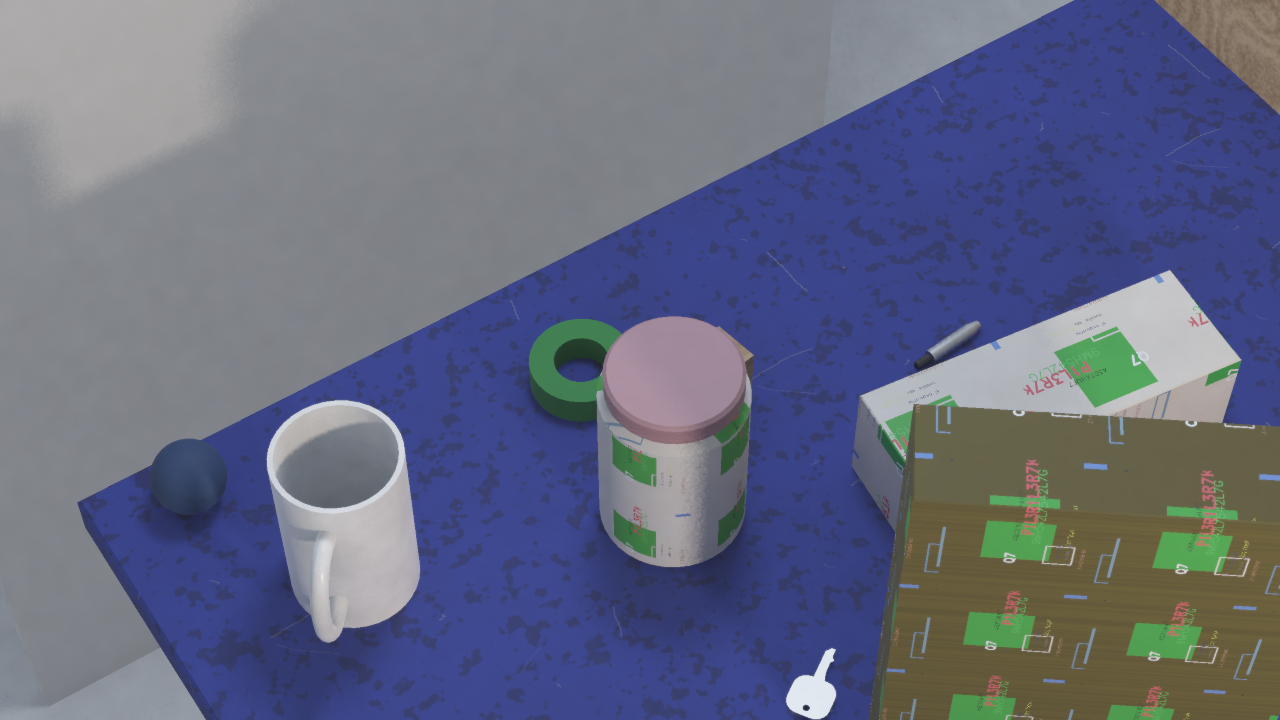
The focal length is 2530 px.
Estimate how far the key located at (813, 693) lies from the ball located at (188, 476) in the physical scene. In m, please. Round it. Return JSON.
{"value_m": 0.4}
Estimate the distance from the camera to the jar located at (673, 441). In m, please. Round it. Return JSON.
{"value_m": 1.3}
I'd like the distance from the camera to the key located at (813, 693). In m, please. Round it. Return JSON.
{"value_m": 1.4}
Which lies at a shorter distance from the camera: pixel (1128, 382) or pixel (108, 469)? Return JSON.
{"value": "pixel (1128, 382)"}
More than 2 m between the camera and the mug located at (353, 542)? Return JSON.
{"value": false}
I want to know how far pixel (365, 269) is from the camera. In m, please. Round it. Return JSON.
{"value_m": 2.0}
What depth would a depth sensor at the camera report for pixel (330, 588)? In m, please. Round it. Return JSON.
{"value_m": 1.4}
Give me the depth of the ball located at (188, 476). In m, please. Round it. Return JSON.
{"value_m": 1.4}
